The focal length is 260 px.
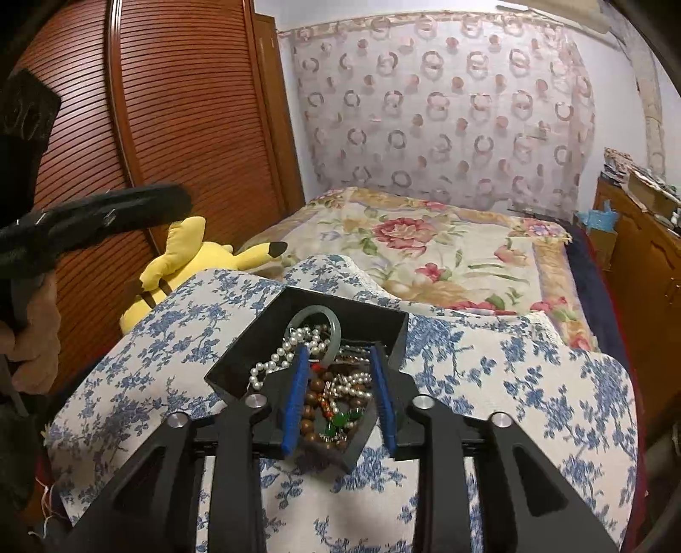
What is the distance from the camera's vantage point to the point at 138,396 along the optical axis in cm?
23.2

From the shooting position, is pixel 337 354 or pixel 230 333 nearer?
pixel 337 354

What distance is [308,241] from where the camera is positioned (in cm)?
101.7

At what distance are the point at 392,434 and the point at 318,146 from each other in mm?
2348

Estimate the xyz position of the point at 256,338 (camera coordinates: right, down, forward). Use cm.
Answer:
(-7.7, 4.9, 23.7)

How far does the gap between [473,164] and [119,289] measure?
84.62 inches

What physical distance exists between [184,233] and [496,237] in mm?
1113

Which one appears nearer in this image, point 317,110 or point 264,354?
point 264,354

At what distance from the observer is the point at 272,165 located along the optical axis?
47.78 inches

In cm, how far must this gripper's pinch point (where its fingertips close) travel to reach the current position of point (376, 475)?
11.3

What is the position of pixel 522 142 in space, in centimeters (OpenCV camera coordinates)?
(127.4, -100.2, 127.7)

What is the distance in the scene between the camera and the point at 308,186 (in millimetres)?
2286

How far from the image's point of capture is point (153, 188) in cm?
8.8

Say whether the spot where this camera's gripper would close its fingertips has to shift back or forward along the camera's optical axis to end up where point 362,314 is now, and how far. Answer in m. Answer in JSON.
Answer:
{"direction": "forward", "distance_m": 0.106}

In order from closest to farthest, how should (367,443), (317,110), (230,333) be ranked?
(367,443) → (230,333) → (317,110)

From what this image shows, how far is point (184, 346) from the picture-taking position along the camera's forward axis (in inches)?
11.60

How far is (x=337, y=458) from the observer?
0.138 meters

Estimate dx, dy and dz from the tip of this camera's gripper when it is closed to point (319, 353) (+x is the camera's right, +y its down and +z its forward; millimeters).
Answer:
(-18, 25, 108)

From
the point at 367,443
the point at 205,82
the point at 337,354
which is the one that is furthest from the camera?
the point at 205,82

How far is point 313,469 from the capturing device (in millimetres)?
169

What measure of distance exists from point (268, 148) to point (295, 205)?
47.4 cm

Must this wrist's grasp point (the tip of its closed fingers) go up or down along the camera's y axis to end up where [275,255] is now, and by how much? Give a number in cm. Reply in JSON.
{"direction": "up", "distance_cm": 12.9}

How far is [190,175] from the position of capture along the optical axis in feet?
2.678

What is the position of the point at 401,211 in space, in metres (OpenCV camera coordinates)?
(0.304, -0.368, 1.219)

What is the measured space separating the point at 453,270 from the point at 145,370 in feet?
2.772

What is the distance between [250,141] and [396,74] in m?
1.244

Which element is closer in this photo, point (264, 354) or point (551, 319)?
point (264, 354)
